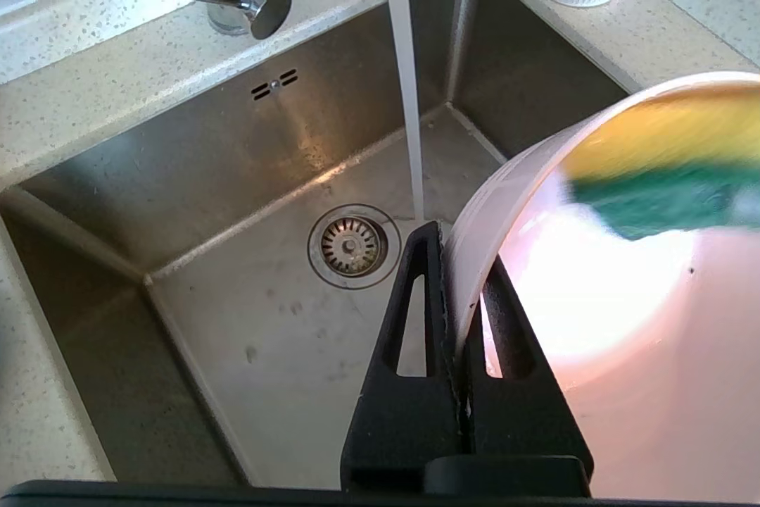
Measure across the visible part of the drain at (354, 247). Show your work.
Physical size: about 11.2 cm
Edges: (354, 204), (354, 289)
Size in the image = 289 - 204 = 85 px
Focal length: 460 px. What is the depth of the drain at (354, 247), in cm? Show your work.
Distance from the camera = focal length * physical size / size in the image = 460 * 11.2 / 85 = 60.6 cm
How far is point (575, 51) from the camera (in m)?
0.430
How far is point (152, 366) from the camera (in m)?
0.445
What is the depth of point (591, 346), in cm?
18.3
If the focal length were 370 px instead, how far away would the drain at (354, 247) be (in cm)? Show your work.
Distance from the camera = focal length * physical size / size in the image = 370 * 11.2 / 85 = 48.8 cm
